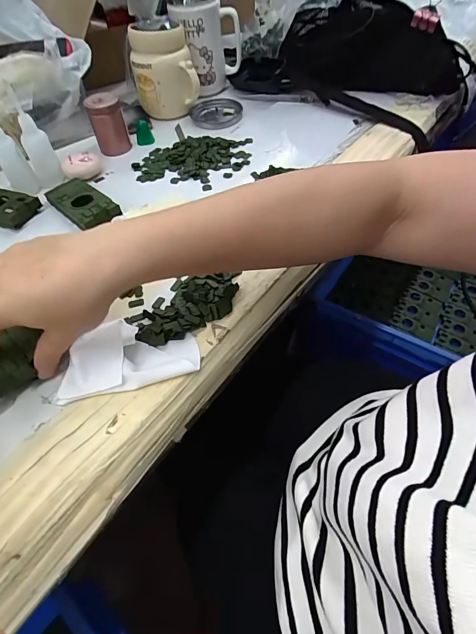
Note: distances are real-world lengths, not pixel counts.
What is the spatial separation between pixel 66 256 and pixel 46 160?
12.21 inches

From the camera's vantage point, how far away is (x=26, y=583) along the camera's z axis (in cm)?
22.0

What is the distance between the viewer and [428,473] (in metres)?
0.23

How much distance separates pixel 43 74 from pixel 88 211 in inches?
8.85

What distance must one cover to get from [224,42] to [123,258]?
604 millimetres

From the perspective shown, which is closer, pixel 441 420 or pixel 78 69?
pixel 441 420

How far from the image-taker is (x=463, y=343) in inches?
33.30

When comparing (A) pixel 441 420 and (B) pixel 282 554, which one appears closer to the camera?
(A) pixel 441 420

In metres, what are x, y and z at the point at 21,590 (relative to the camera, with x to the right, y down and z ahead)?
(-0.130, 0.165, 0.219)

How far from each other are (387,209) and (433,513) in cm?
19.5

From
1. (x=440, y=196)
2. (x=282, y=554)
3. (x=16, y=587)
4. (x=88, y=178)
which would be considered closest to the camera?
(x=16, y=587)

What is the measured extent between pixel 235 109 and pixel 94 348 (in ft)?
1.45

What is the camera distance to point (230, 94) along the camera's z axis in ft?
1.91

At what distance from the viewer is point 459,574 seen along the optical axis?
0.15m

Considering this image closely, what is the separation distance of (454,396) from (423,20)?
1.676 feet

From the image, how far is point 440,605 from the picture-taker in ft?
0.50

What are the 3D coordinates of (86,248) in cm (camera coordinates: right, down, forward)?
(-9.3, -4.2, 22.3)

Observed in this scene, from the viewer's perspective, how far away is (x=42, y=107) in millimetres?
489

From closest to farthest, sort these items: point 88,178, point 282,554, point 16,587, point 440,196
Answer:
point 16,587 < point 440,196 < point 282,554 < point 88,178

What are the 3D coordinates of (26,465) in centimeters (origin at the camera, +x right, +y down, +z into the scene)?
(-14.5, 10.2, 24.8)

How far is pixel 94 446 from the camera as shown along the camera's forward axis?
25.6 centimetres

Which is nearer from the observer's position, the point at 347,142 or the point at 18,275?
the point at 18,275

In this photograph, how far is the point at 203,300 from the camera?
325mm
